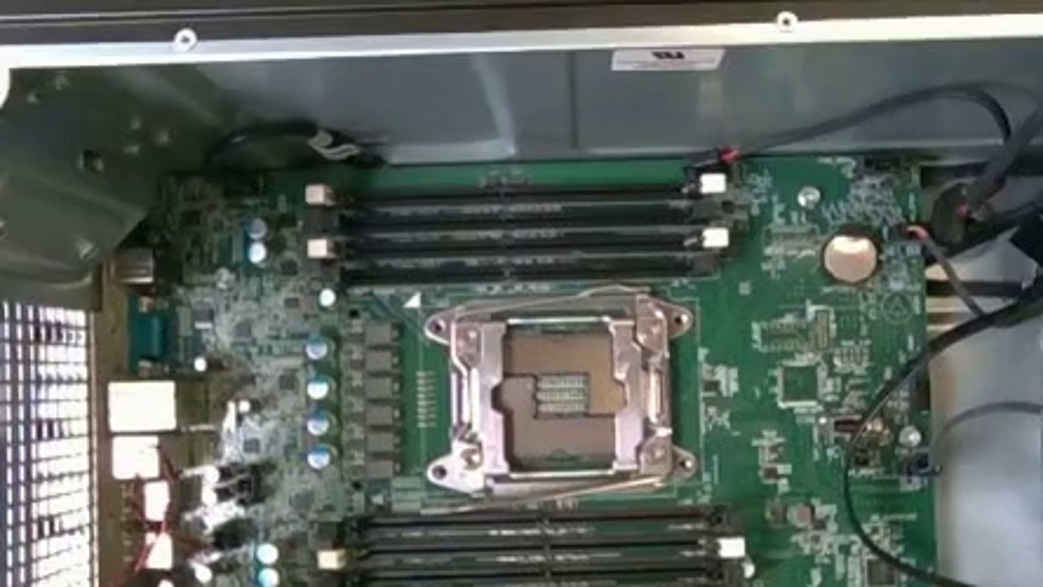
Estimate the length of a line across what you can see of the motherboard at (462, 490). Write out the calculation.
True span ≈ 28.9 cm
Endpoints: (168, 519), (923, 445)
Span in the image = √((923 − 168)² + (519 − 445)²) = 759 px
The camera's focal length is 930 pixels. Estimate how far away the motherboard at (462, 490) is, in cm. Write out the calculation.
Distance = focal length × true span ÷ span in the image = 930 × 28.9 ÷ 759 = 35.4 cm
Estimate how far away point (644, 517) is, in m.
0.352
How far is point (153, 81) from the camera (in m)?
0.251
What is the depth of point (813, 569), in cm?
35.3
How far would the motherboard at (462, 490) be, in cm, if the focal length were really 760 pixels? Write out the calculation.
Distance = focal length × true span ÷ span in the image = 760 × 28.9 ÷ 759 = 28.9 cm
